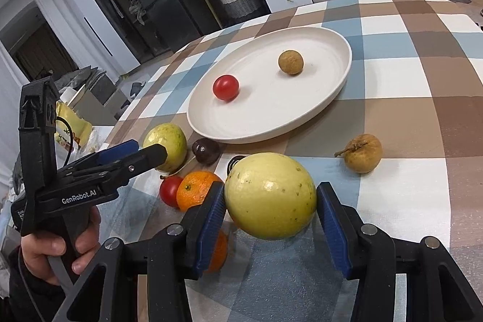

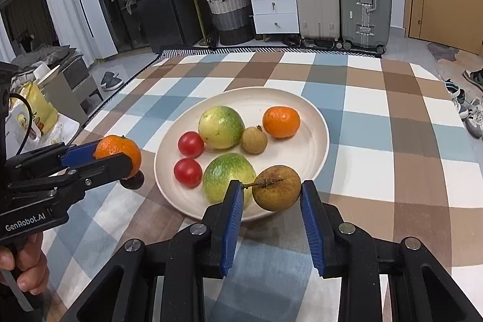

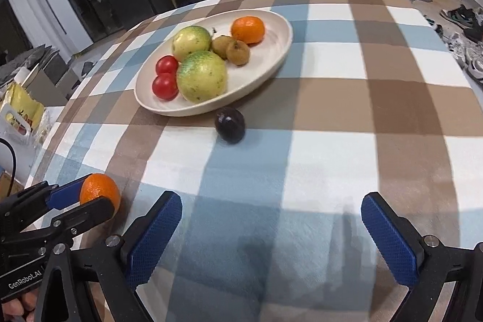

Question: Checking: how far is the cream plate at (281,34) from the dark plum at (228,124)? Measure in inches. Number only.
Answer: 5.4

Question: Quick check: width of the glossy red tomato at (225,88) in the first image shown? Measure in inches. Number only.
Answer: 1.3

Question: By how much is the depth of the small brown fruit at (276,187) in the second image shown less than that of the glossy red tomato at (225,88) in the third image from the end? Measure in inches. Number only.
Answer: 5.5

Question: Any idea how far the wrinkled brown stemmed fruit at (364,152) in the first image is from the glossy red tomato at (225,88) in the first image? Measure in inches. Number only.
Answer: 6.9

